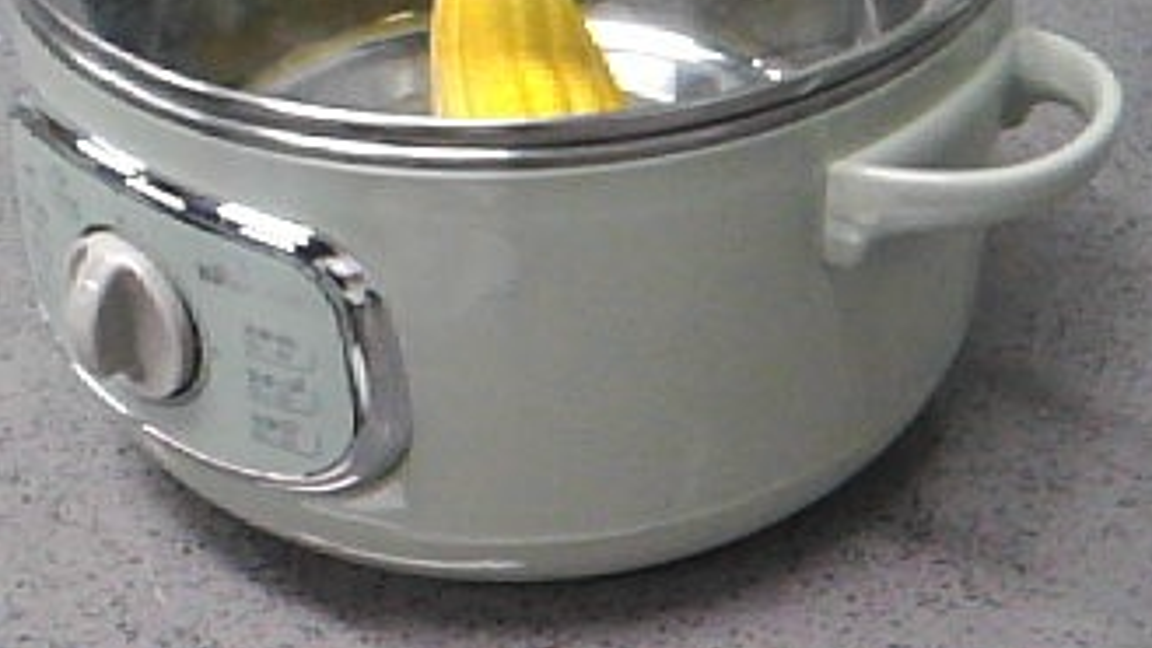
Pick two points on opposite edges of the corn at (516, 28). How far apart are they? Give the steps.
Actual span: about 4.3 cm
Edge pixels: (432, 28), (586, 28)
Span in the image = 586 - 432 = 154 px
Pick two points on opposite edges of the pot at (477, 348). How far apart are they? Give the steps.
Actual span: about 23.3 cm
Edge pixels: (15, 134), (1111, 134)
Span in the image = 1111 - 15 = 1096 px
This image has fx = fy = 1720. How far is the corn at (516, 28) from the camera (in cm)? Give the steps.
Distance from the camera = focal length * actual span / span in the image = 1720 * 4.3 / 154 = 48.0 cm
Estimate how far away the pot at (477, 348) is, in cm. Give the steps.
Distance from the camera = focal length * actual span / span in the image = 1720 * 23.3 / 1096 = 36.6 cm
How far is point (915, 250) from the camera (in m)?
0.376
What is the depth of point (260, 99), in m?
0.337
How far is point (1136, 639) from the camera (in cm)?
41.3
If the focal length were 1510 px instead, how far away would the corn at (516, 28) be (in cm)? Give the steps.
Distance from the camera = focal length * actual span / span in the image = 1510 * 4.3 / 154 = 42.2 cm
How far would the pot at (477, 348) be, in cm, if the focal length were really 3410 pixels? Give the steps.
Distance from the camera = focal length * actual span / span in the image = 3410 * 23.3 / 1096 = 72.5 cm
